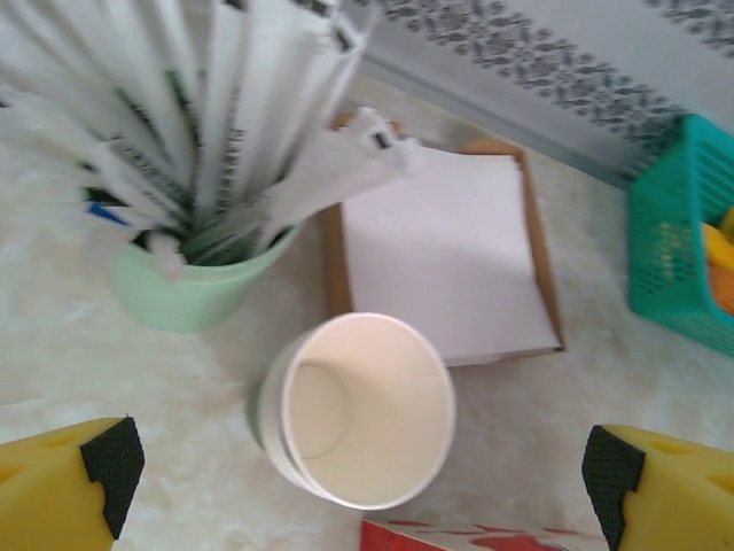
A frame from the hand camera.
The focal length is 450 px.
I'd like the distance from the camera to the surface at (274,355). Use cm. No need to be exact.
That's 36 cm.
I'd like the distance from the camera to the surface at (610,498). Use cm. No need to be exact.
That's 9 cm.
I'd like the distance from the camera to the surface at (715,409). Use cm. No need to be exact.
That's 56 cm.
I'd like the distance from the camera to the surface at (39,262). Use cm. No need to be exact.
That's 31 cm.
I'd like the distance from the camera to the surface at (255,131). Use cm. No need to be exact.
That's 20 cm.
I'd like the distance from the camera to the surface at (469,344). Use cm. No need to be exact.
That's 38 cm.
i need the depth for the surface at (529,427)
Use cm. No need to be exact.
Its depth is about 44 cm.
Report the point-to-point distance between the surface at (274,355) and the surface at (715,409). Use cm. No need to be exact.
I'd say 56 cm.
